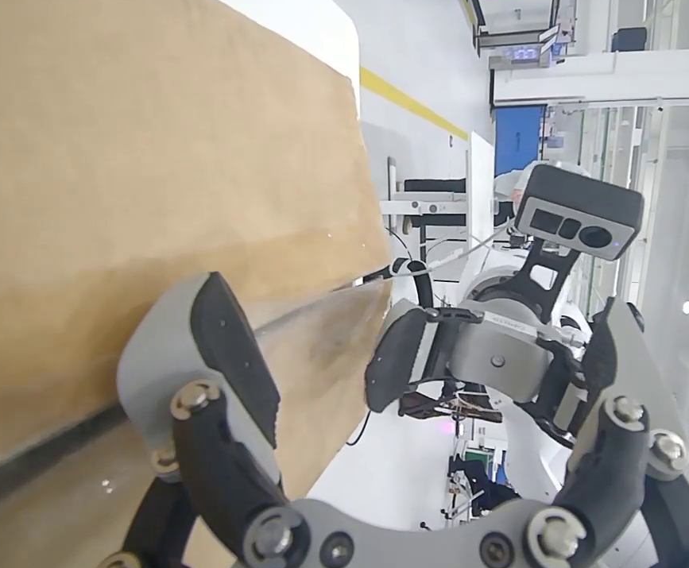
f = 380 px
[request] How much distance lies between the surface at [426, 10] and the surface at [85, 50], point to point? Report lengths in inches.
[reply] 131.5 in
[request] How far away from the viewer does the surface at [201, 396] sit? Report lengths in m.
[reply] 0.083 m
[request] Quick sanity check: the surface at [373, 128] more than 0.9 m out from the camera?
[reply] yes
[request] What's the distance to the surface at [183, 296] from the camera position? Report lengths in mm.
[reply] 101 mm
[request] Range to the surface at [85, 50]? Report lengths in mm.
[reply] 99 mm
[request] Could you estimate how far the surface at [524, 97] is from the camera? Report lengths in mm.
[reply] 4618 mm
